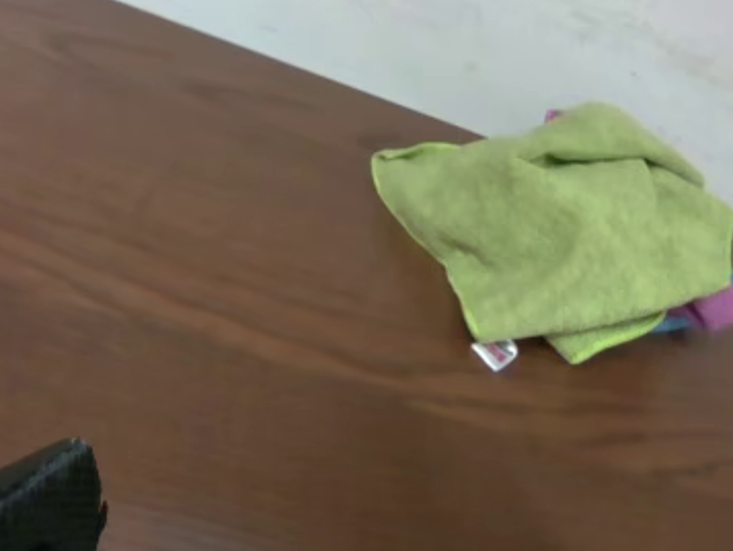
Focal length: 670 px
Q1. pointing line of jaws within 4.6cm of the cloth @ (557, 235)
Return a boolean.
A1. False

Q2. I'd like the distance from the camera to the small white tag @ (489, 352). A rough figure will do.
A2. 39cm

Q3. Should you shift left or right to be lined up with the small white tag @ (489, 352)?
A3. Right

Q4. How far away from the viewer does the cloth @ (557, 235) sit? A rough figure will do.
A4. 39cm

